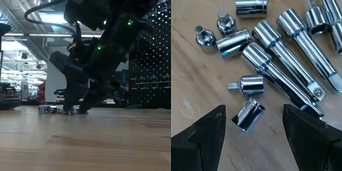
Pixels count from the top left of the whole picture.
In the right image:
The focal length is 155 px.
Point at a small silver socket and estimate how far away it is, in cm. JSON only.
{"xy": [248, 114], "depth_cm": 10.6}
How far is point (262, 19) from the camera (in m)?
0.13
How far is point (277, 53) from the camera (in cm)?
11.3
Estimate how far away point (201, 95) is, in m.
0.12
